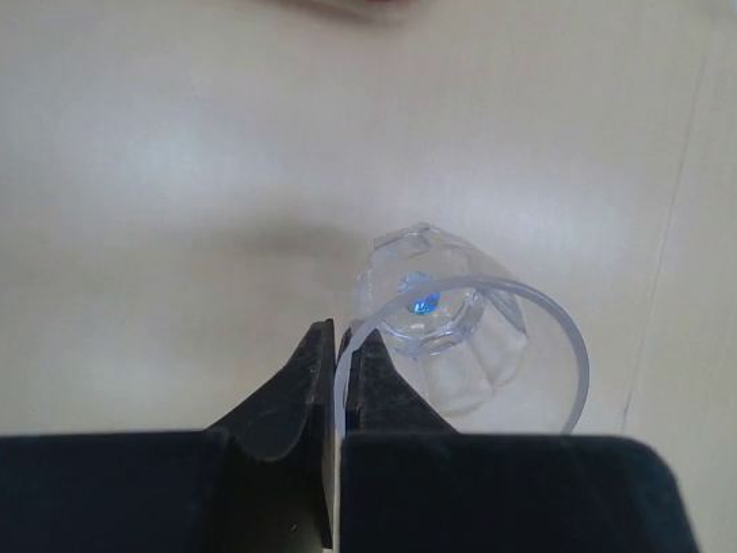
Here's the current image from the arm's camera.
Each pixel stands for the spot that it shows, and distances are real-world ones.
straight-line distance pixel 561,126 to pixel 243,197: 6.5 inches
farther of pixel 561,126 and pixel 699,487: pixel 699,487
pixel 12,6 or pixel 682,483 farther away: pixel 682,483
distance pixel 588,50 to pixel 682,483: 10.0 inches
